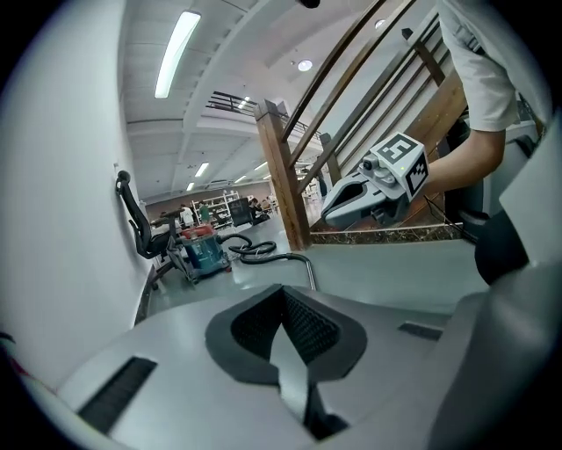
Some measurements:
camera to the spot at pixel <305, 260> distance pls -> Estimated at 93cm.
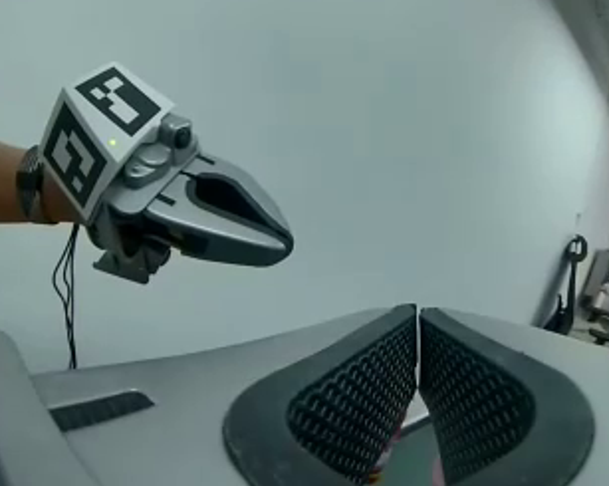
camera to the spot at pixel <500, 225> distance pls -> Estimated at 111cm.
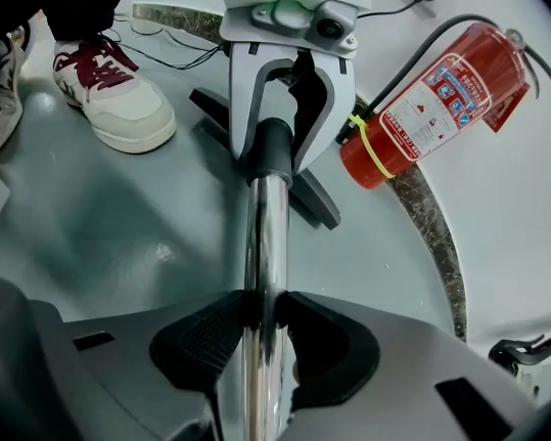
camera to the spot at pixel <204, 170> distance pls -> Estimated at 18cm.
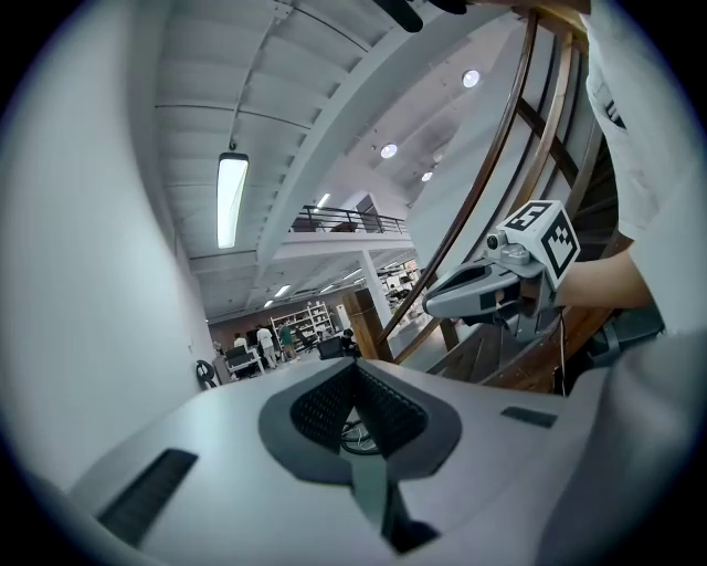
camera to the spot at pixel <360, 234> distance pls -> Estimated at 457cm.
